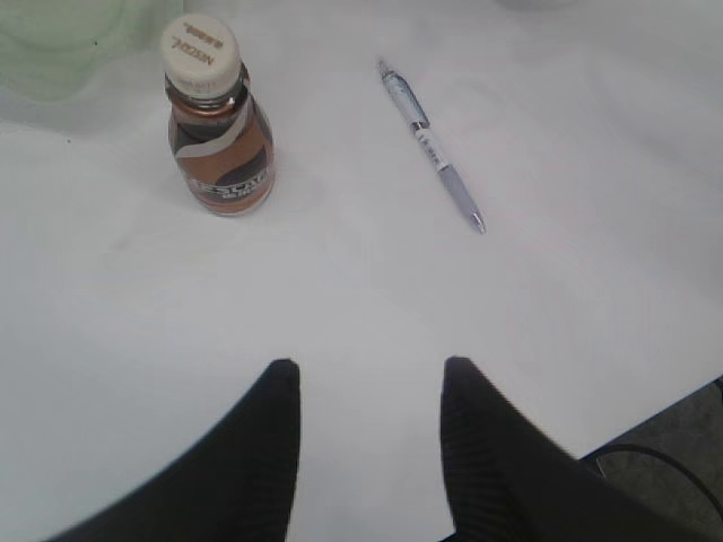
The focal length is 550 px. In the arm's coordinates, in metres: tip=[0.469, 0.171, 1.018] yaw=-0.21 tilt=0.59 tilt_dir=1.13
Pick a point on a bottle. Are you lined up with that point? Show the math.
Bottle: pixel (219, 132)
Spot straight below the gripper: (308, 377)
Error right in the image ≈ -0.054 m
Error up in the image ≈ 0.120 m
Image right, in the arm's axes = (cos(yaw), sin(yaw)) = (cos(-0.21), sin(-0.21)) = (0.978, -0.208)
Image up, in the arm's axes = (-sin(yaw), cos(yaw)) = (0.208, 0.978)
Move = error right × image right + error up × image up = -0.054 × (0.978, -0.208) + 0.120 × (0.208, 0.978) = (-0.028, 0.129) m
New position = tip + move = (0.469, 0.171) + (-0.028, 0.129) = (0.441, 0.300) m
Distance to move = √((-0.028)² + 0.129²) = 0.132 m
Lined up (within 0.02 m)? 0.132 ≥ 0.02, so no
